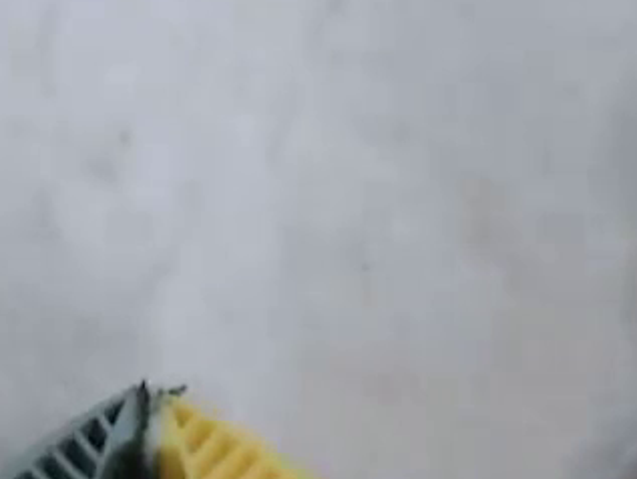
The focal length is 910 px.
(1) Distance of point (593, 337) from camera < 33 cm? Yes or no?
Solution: yes
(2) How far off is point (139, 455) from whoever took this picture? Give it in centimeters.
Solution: Somewhere near 11.6 cm.
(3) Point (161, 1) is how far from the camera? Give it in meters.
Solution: 0.151 m.
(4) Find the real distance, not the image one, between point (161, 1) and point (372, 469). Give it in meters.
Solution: 0.084 m
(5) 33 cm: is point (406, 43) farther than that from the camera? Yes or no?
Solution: no
